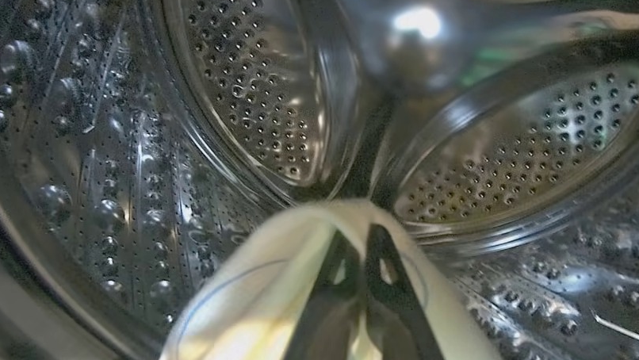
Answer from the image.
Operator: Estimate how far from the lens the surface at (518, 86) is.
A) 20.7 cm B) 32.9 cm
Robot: B
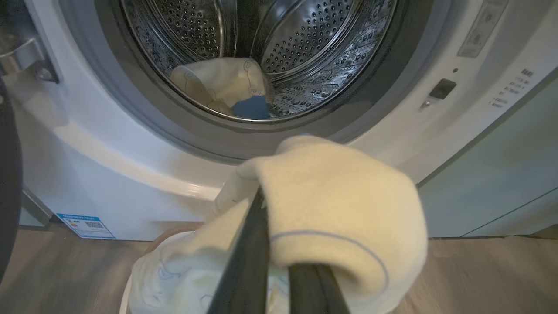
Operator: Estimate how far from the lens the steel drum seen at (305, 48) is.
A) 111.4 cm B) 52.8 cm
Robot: B
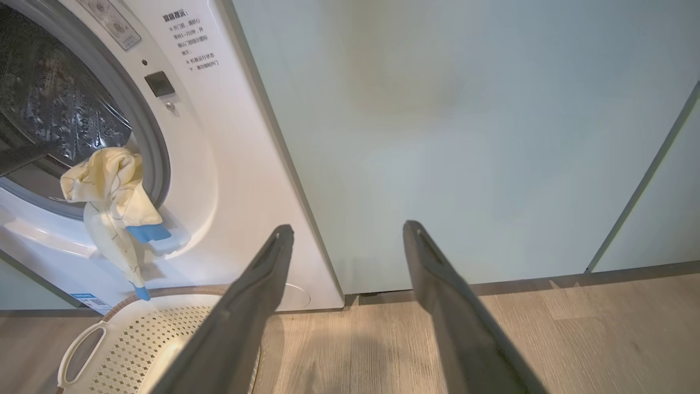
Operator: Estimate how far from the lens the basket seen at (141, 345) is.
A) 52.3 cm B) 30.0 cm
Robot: A
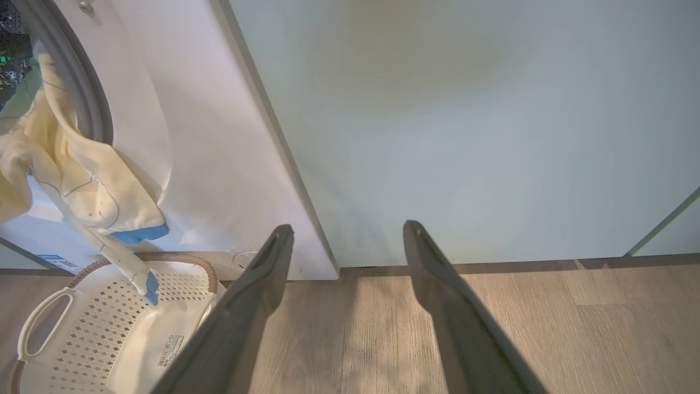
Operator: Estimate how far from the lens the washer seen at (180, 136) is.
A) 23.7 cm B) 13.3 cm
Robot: A
